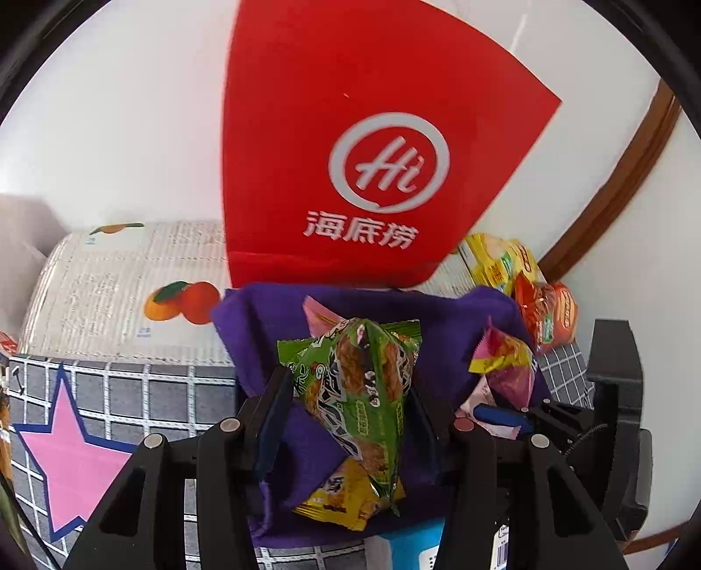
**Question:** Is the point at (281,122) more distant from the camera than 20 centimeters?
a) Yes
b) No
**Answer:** b)

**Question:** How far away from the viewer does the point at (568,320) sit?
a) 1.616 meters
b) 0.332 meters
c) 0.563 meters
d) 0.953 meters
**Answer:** b)

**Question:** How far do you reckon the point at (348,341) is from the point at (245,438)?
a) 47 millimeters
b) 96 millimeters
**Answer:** a)

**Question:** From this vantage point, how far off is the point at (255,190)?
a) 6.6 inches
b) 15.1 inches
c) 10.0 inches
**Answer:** a)

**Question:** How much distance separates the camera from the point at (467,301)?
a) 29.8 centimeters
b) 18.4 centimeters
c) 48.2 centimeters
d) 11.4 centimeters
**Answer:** a)

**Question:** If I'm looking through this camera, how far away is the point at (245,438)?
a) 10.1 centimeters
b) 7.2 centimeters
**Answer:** b)

